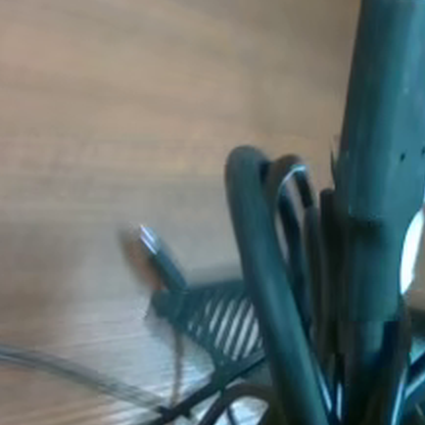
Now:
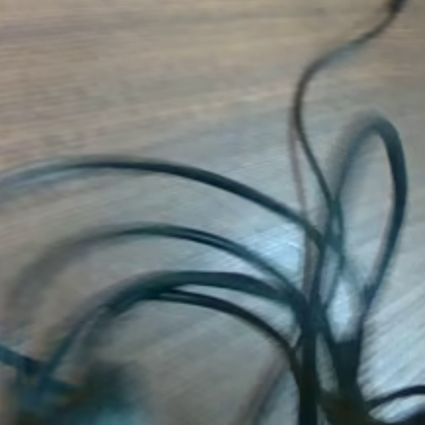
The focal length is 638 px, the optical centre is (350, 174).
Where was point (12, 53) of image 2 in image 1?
[48, 98]
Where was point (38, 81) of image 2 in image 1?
[60, 119]
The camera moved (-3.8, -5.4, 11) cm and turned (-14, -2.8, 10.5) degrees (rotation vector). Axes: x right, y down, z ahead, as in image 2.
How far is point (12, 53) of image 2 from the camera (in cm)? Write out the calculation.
Same point in image 1: (48, 98)
Lens distortion: small
Without the rotation = (48, 98) rotated by (14, 2.8, -10.5) degrees = (48, -7)
Disparity in y = -7 - 53 = -60 px
Pixels from centre = -7 - 174 = -181 px
Depth = (focal length * move down - pixels from centre * move ahead) / disparity = (638 * (-5.4) - (-181) * 11) / (-60) = (-3445.2 - (-1991)) / (-60) = -1454.2 / (-60) = 24.2 cm
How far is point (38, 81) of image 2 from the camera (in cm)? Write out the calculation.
Same point in image 1: (60, 119)
Lens distortion: small
Without the rotation = (60, 119) rotated by (14, 2.8, -10.5) degrees = (66, 13)
Disparity in y = 13 - 81 = -68 px
Pixels from centre = 13 - 174 = -161 px
Depth = (focal length * move down - pixels from centre * move ahead) / disparity = (638 * (-5.4) - (-161) * 11) / (-68) = (-3445.2 - (-1771)) / (-68) = -1674.2 / (-68) = 24.6 cm
